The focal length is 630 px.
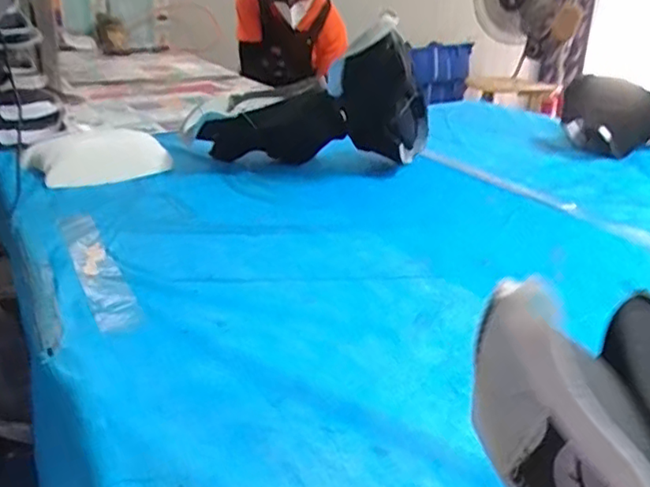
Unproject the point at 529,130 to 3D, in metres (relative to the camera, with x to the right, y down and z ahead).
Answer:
(0.433, -0.239, 1.327)

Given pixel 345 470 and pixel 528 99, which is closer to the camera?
pixel 345 470

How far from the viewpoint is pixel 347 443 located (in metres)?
0.461

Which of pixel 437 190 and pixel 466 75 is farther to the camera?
pixel 466 75

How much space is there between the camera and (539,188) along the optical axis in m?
1.003

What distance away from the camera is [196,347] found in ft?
1.901

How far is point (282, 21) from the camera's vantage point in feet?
6.419

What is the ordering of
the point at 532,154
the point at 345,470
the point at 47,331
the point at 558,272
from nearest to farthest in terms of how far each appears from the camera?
the point at 345,470
the point at 47,331
the point at 558,272
the point at 532,154

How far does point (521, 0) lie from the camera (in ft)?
7.959

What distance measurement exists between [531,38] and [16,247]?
7.745 feet

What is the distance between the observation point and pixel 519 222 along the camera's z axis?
854mm

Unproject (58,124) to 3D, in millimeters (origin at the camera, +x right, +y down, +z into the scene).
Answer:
(-547, -246, 1298)

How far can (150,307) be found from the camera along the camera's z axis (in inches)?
25.97

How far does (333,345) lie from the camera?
1.900 feet

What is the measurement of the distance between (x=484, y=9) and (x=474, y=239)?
80.67 inches

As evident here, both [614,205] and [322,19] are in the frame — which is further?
[322,19]

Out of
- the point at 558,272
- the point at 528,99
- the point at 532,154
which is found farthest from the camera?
the point at 528,99

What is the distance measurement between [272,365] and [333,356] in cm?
5.4

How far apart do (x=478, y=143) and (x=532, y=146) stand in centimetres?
10.5

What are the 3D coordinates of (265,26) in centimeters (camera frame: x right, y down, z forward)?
(-19.0, -69.3, 200.7)

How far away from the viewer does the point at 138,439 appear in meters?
0.462

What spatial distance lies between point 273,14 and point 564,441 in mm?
1788

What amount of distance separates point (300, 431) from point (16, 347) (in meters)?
0.581
